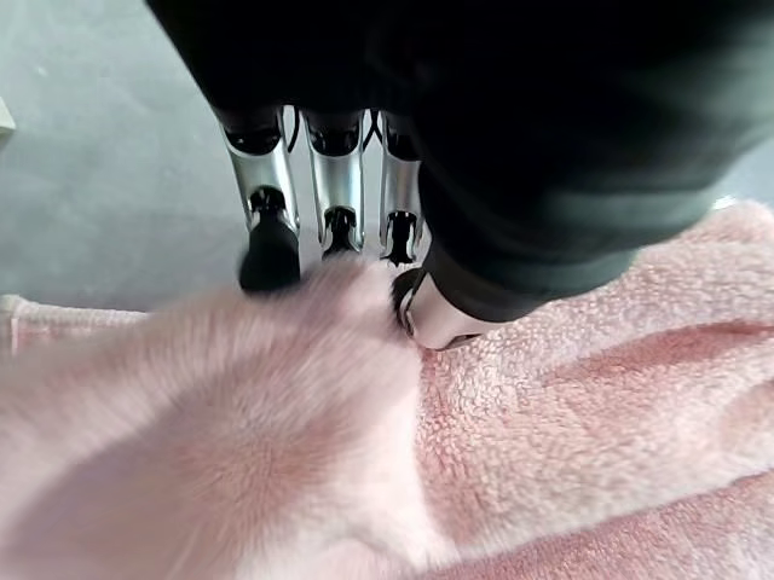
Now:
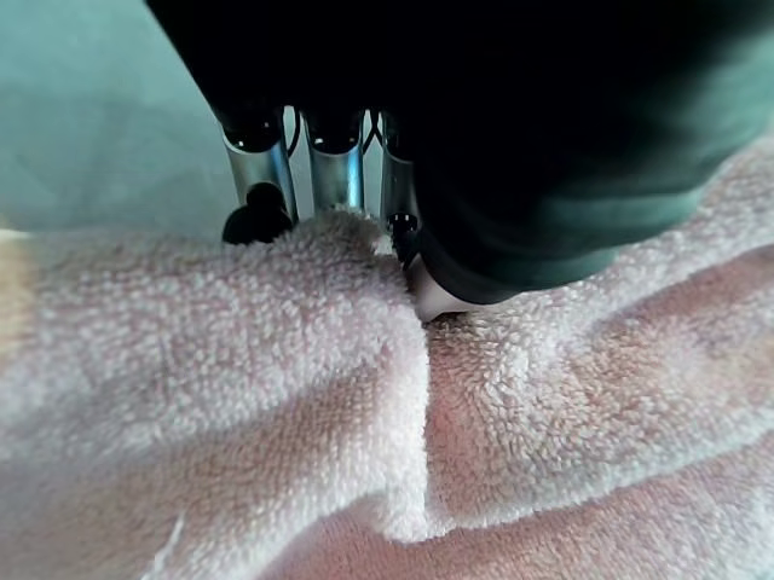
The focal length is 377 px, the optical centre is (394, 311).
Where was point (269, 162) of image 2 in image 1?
on the gripper
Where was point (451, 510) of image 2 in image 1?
[461, 546]
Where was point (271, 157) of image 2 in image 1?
on the gripper
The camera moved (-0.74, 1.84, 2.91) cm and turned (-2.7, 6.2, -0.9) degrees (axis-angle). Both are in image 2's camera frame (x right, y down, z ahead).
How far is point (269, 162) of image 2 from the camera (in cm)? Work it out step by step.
Same point in image 1: it moves with the camera, so can't triangulate
Estimated depth ≈ 11.3 cm
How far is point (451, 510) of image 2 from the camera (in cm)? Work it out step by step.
Same point in image 1: (461, 546)
Lens distortion: small
With the camera's turn undone = (461, 546) rotated by (2.7, -6.2, 0.9) degrees = (415, 520)
Disparity in x = 415 − 451 = -36 px
Pixels from centre = 415 − 394 = 21 px
Depth = (focal length × move right − pixels from centre × move ahead) / disparity = (377 × (-0.74) − 21 × 2.91) / (-36) = (-278.98 − 61.11) / (-36) = -340.09 / (-36) = 9.4 cm
